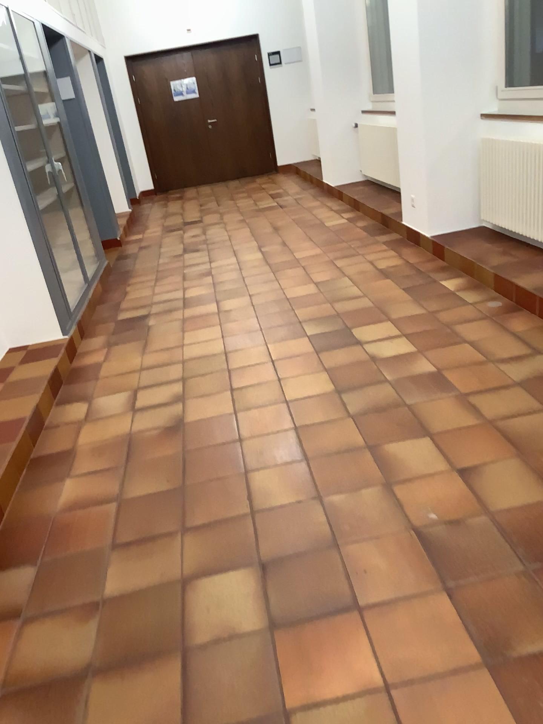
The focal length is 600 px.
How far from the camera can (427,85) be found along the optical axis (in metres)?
4.34

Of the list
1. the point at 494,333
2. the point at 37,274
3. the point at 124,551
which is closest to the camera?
the point at 124,551

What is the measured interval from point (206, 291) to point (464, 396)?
2.47m

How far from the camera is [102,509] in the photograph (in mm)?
2289

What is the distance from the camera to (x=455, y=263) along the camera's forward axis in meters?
4.25

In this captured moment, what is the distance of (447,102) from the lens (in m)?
4.39

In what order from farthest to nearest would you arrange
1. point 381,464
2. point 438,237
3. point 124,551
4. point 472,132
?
point 438,237 → point 472,132 → point 381,464 → point 124,551

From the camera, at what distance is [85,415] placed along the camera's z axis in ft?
9.99

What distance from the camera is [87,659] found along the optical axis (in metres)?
1.65

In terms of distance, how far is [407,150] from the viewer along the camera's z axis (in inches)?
184

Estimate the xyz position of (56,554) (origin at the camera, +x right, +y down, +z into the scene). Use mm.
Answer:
(-740, 693, 2086)

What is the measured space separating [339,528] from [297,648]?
46cm

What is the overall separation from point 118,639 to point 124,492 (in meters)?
0.74

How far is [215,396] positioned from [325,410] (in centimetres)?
61

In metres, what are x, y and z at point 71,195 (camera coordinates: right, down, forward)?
(-1.56, -1.24, 4.72)

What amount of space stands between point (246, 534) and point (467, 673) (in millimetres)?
808

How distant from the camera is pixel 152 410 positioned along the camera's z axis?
2979 mm

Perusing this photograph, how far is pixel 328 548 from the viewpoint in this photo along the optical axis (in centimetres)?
189

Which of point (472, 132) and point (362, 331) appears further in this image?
point (472, 132)

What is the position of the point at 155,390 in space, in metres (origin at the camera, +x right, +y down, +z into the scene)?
(-0.61, 0.19, 3.18)

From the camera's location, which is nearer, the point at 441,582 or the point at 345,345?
the point at 441,582

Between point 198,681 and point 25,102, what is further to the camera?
point 25,102

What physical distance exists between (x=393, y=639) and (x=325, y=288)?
2954mm
